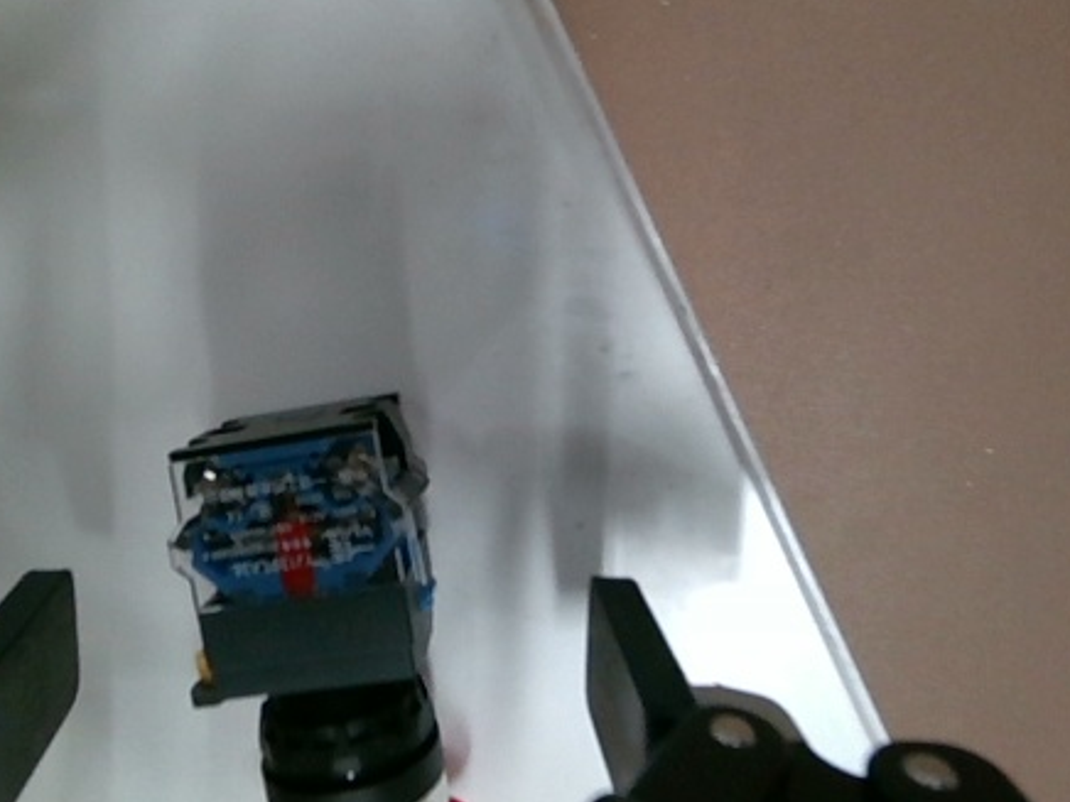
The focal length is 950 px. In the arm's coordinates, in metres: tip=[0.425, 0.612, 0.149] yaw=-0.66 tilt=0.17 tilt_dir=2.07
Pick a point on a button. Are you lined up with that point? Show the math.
Button: pixel (312, 589)
Going straight down, the gripper lands at: (341, 606)
Offset right in the picture: about 0.002 m
Offset up in the picture: about 0.013 m
Picture right, in the arm's axes = (cos(yaw), sin(yaw)) = (cos(-0.66), sin(-0.66)) = (0.790, -0.613)
Picture up, in the arm's axes = (-sin(yaw), cos(yaw)) = (0.613, 0.790)
Move = offset right * picture right + offset up * picture up = 0.002 * (0.790, -0.613) + 0.013 * (0.613, 0.790) = (0.010, 0.009) m
New position = tip + move = (0.425, 0.612) + (0.010, 0.009) = (0.435, 0.621) m
Distance to move = sqrt(0.010^2 + 0.009^2) = 0.013 m
Lined up (within 0.02 m)? 0.013 < 0.02, so yes
